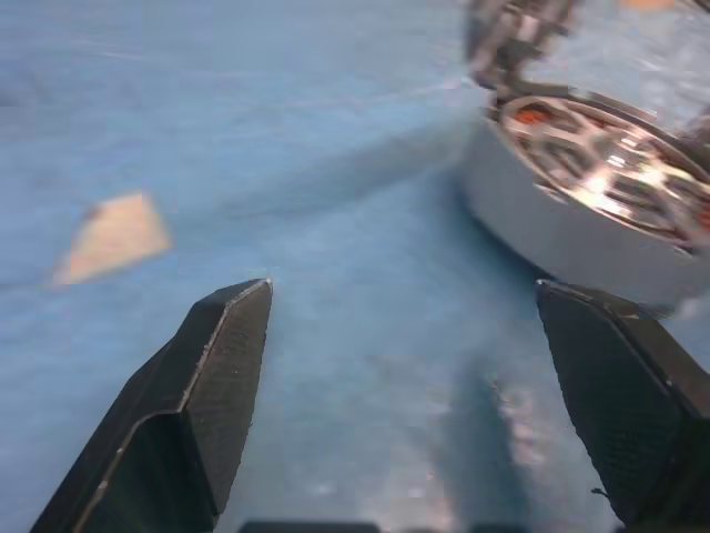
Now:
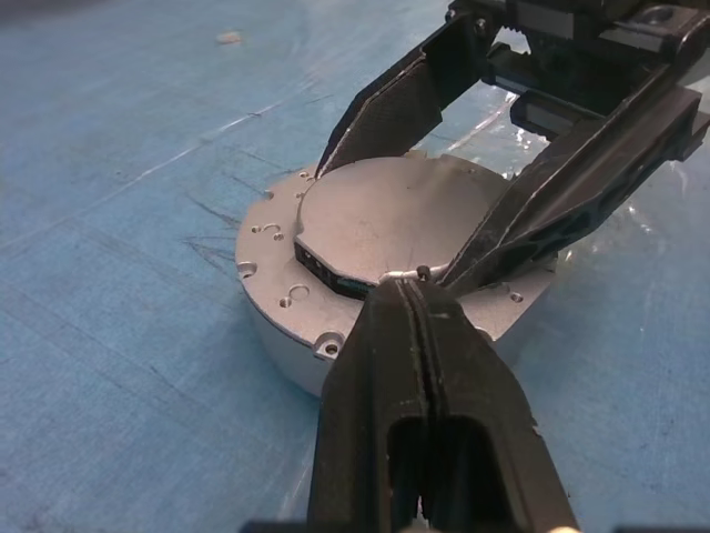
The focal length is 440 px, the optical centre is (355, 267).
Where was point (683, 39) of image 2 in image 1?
out of view
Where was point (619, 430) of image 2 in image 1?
out of view
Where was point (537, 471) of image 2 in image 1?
on the gripper
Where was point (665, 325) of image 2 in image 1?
out of view
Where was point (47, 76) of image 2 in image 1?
out of view
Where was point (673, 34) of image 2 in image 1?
out of view
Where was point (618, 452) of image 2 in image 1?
out of view
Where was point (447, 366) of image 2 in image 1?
on the gripper
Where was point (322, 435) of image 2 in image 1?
on the gripper
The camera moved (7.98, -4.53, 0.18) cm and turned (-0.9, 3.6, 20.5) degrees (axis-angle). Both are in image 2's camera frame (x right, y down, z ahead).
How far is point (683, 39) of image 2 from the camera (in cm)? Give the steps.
Same point in image 1: out of view, so can't triangulate
Estimated depth ≈ 10.0 cm
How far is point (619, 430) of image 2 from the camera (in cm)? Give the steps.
Same point in image 1: out of view, so can't triangulate
Estimated depth ≈ 12.3 cm
